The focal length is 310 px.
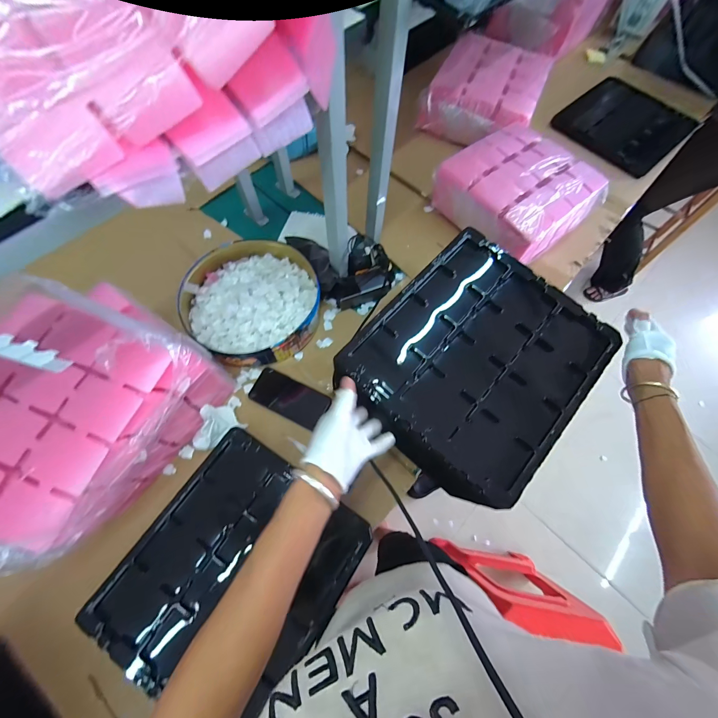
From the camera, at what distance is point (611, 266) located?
1.527 metres

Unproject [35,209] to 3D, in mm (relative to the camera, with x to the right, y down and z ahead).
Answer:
(-268, -124, 260)

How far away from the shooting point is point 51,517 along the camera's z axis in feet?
1.417

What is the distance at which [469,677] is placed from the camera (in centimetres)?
20.6

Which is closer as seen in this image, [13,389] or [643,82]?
[13,389]

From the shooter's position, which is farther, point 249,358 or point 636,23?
point 636,23

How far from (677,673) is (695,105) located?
1.530 metres

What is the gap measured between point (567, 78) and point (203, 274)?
1377 mm

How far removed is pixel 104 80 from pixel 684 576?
0.712 meters

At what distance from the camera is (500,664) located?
201 millimetres

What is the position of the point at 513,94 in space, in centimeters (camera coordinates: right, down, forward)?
(42.4, -72.6, 86.2)

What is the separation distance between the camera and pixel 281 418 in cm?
66.9

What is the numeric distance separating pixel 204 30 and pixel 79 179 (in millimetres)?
160

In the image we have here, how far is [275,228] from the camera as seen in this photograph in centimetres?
87.7

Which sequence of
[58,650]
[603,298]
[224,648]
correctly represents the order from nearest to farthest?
[224,648], [58,650], [603,298]

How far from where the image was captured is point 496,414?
1.610 feet

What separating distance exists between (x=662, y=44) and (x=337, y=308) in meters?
1.478

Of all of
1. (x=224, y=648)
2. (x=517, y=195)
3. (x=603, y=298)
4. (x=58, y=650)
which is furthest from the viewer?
(x=603, y=298)

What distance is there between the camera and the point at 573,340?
1.732 feet

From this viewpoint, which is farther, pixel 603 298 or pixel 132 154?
pixel 603 298

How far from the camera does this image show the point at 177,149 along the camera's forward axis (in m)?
0.303

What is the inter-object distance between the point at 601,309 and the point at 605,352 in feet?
4.708

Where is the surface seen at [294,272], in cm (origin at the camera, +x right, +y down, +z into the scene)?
(-15.9, -21.3, 77.4)
